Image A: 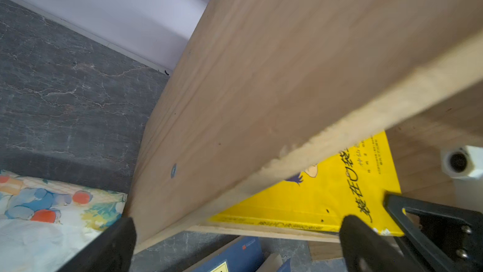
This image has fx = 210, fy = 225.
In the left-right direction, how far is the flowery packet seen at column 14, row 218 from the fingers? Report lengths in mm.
left by 205
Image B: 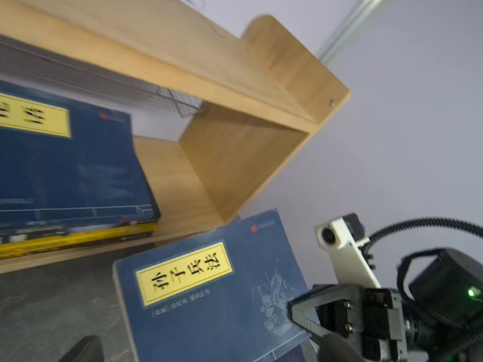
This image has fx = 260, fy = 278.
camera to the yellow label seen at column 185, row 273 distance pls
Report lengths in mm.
238
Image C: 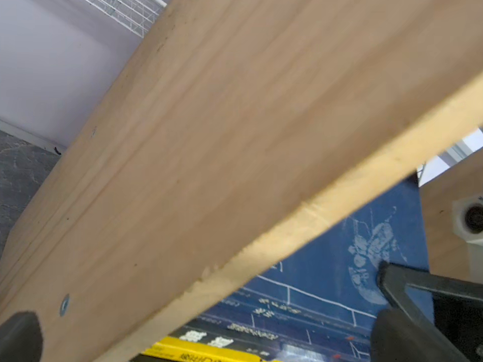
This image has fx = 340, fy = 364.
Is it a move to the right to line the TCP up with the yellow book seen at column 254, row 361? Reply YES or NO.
YES
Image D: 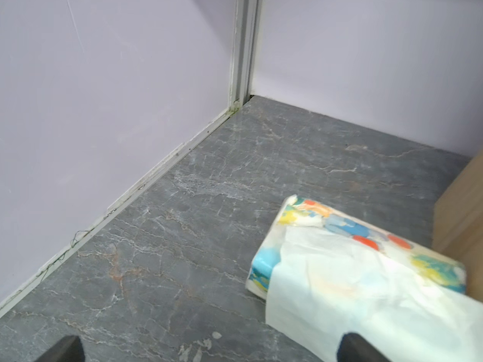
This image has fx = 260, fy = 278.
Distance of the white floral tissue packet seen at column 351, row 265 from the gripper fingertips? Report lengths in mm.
137
